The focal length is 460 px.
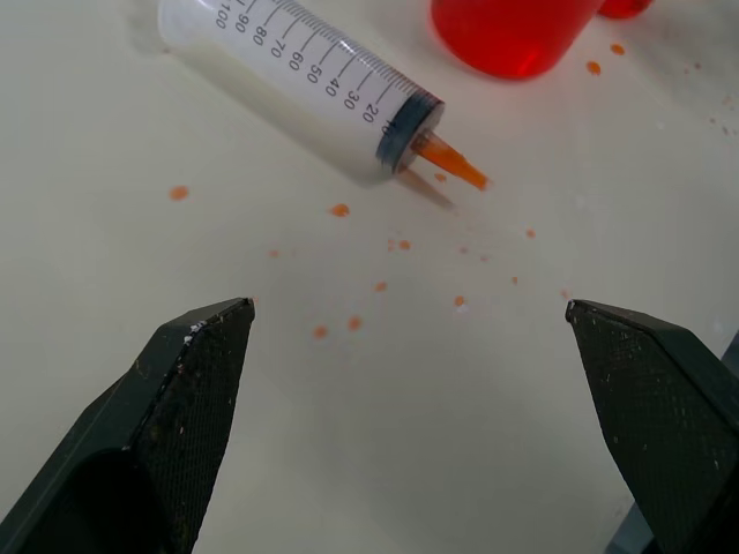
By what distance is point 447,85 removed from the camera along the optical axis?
0.794ft

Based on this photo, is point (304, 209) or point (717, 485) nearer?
point (717, 485)

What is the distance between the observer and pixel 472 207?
20.9cm

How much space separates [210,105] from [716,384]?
0.661 ft

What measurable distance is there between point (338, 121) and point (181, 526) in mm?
163

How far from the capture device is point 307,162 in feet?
0.653

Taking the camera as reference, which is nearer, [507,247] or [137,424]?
[137,424]

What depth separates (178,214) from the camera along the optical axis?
171 mm

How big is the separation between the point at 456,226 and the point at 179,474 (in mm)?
161

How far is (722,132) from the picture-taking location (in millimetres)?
286

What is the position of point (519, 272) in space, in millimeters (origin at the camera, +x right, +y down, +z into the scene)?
(65, -3, 199)

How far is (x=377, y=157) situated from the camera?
20.6 cm

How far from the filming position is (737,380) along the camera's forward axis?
2.49 inches

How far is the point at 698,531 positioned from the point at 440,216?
0.155 m

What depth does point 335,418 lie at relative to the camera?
0.148 metres

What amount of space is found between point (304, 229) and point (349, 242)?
0.062 ft

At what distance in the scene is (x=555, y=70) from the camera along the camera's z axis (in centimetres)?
27.2

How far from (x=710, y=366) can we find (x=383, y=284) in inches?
4.83

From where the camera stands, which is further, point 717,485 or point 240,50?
point 240,50

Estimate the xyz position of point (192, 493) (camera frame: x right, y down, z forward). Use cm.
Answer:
(-2.7, 3.3, 6.9)

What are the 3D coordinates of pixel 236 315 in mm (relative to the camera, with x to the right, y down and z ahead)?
(-27, 7, 92)
